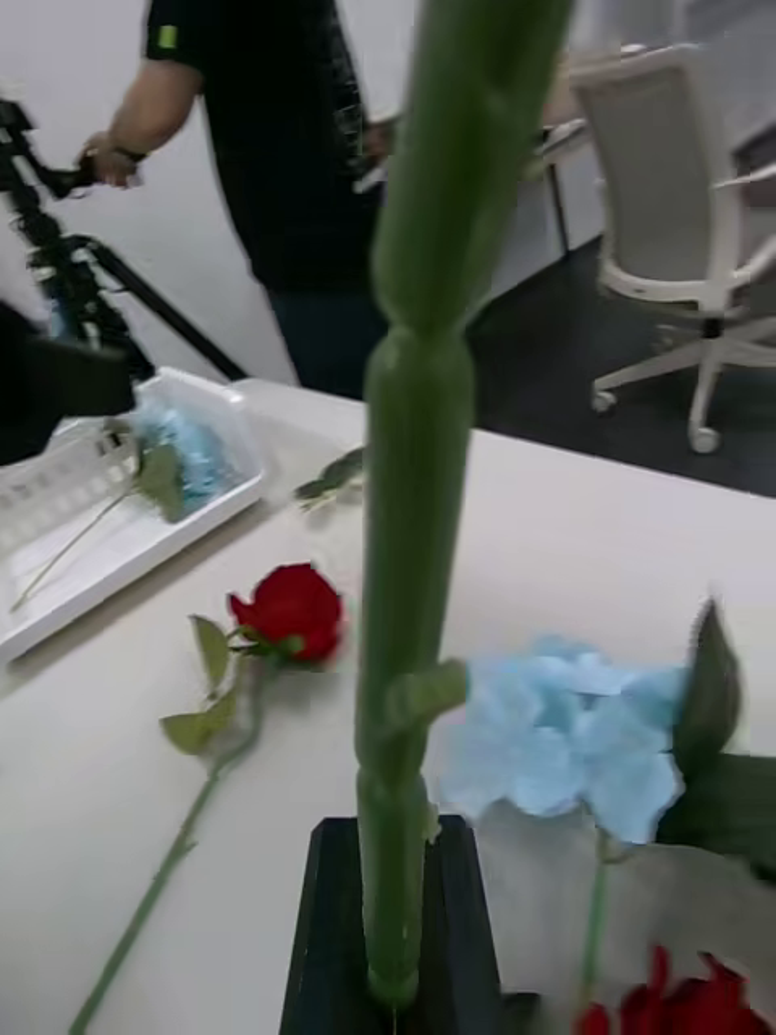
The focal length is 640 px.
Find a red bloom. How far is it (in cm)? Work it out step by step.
Location: (303, 602)
Edges: (259, 585), (339, 633)
Apparent size = sqrt((339 - 259)**2 + (633 - 585)**2) = 93 px
Actual size ~ 6.9 cm
Distance from the camera = focal length * actual size / apparent size = 640 * 6.9 / 93 = 47.5 cm
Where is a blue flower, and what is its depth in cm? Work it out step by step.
Location: (558, 728)
Edges: (465, 720), (667, 752)
Apparent size = sqrt((667 - 465)**2 + (752 - 720)**2) = 205 px
Actual size ~ 8.1 cm
Distance from the camera = focal length * actual size / apparent size = 640 * 8.1 / 205 = 25.3 cm
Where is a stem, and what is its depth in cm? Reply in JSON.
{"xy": [101, 511], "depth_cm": 80.6}
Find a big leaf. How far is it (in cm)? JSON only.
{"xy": [736, 806], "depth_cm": 29.4}
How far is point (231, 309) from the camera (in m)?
2.385
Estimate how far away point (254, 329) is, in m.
2.462
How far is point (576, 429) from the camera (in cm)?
202.1
